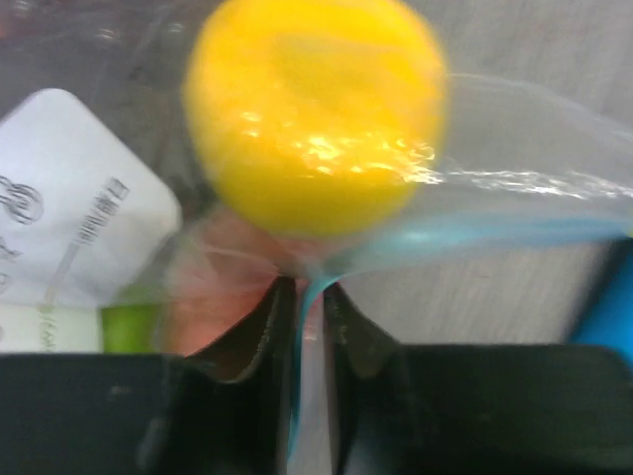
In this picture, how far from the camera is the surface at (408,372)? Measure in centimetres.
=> approximately 3.4 cm
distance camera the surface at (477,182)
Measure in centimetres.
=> approximately 16.0 cm
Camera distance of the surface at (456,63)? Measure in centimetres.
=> approximately 15.2 cm
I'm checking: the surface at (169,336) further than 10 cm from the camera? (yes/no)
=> yes
